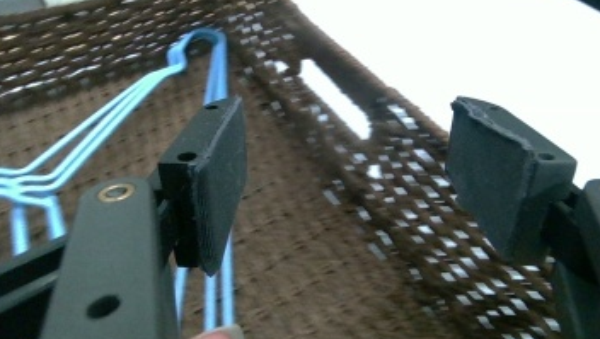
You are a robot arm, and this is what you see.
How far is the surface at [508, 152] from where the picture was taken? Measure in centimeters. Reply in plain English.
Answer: I'd estimate 8.4cm.
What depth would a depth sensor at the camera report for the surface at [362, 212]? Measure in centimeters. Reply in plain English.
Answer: Depth: 26.9cm.
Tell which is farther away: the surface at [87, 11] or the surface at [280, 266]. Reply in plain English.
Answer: The more distant is the surface at [87, 11].
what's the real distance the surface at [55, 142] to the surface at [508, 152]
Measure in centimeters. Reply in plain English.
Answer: Straight line: 31.7cm.
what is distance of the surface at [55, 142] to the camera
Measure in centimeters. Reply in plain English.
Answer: I'd say 29.5cm.
